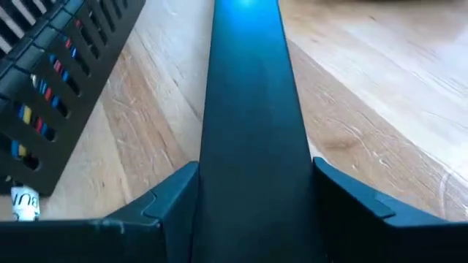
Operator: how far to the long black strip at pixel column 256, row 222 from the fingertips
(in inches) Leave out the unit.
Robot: 1.2
